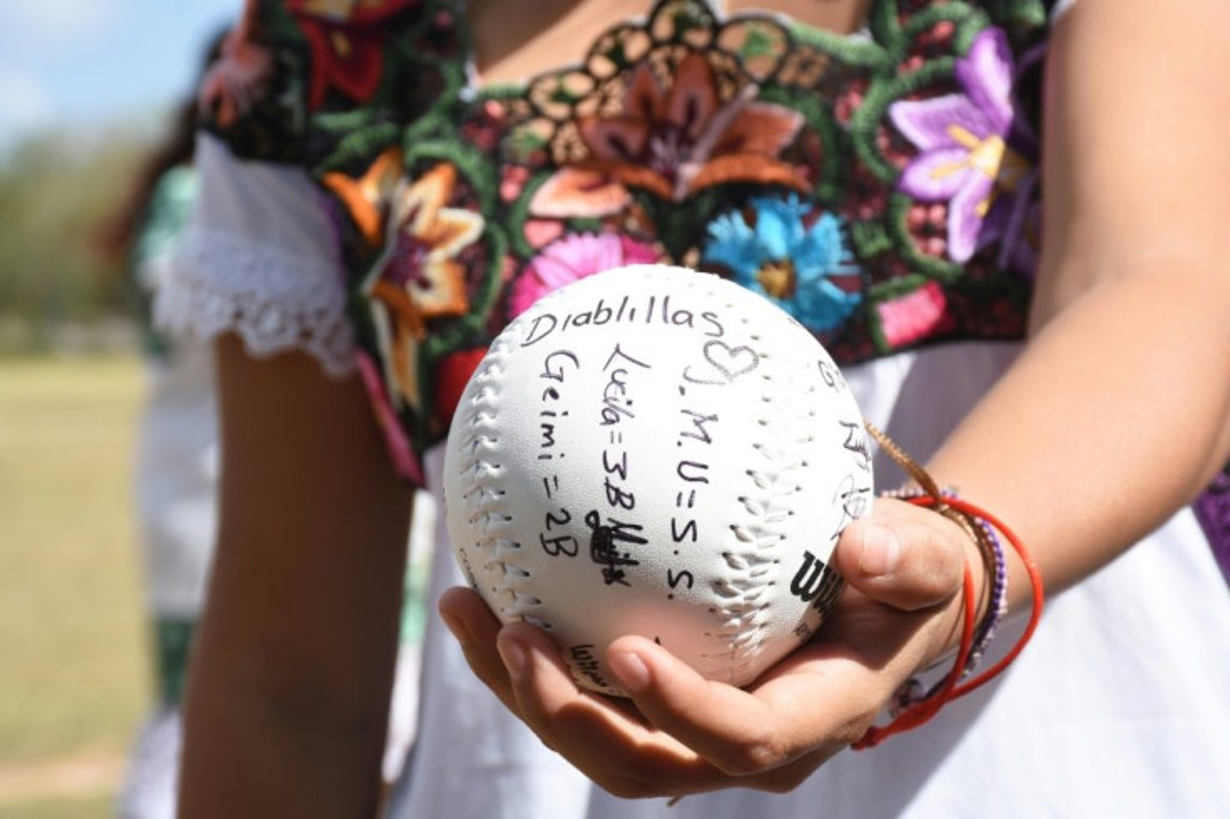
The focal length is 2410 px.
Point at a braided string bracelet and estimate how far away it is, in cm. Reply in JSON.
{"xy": [970, 629], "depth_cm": 54.4}
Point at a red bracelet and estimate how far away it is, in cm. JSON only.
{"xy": [966, 635], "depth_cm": 54.6}
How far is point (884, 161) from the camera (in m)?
0.652
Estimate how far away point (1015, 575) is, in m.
0.543
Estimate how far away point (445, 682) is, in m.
0.697
